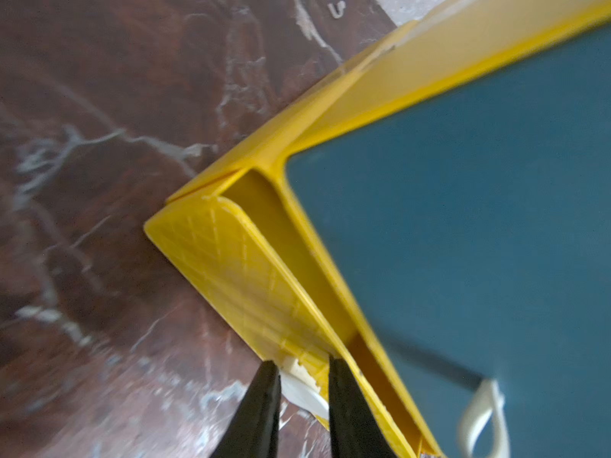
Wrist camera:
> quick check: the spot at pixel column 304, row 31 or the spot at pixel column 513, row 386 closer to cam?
The spot at pixel column 513, row 386.
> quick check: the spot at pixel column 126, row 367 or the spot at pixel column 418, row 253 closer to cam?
The spot at pixel column 418, row 253.
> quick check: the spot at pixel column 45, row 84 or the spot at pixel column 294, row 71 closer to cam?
The spot at pixel column 45, row 84.
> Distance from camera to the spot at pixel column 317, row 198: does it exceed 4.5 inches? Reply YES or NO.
NO.
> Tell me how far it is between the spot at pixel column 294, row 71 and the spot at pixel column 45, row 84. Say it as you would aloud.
Six inches.
